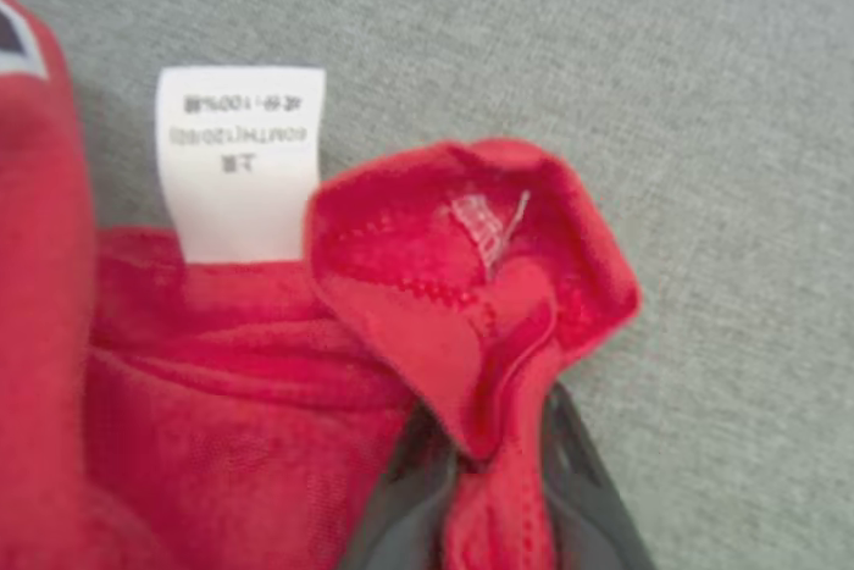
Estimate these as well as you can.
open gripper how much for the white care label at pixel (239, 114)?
about 0.9 in

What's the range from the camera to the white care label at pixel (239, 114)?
about 3.4 in

